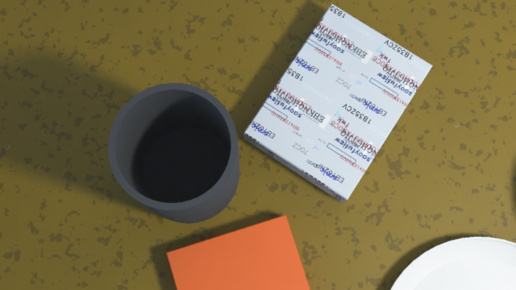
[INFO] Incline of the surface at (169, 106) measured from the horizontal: 90 deg
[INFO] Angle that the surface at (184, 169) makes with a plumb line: 90 deg
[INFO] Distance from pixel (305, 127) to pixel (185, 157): 8 cm
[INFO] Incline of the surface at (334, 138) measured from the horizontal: 0 deg
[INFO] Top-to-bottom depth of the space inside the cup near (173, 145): 9 cm
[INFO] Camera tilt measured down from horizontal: 79 deg
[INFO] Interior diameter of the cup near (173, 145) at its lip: 6 cm
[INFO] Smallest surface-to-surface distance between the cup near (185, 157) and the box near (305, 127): 1 cm
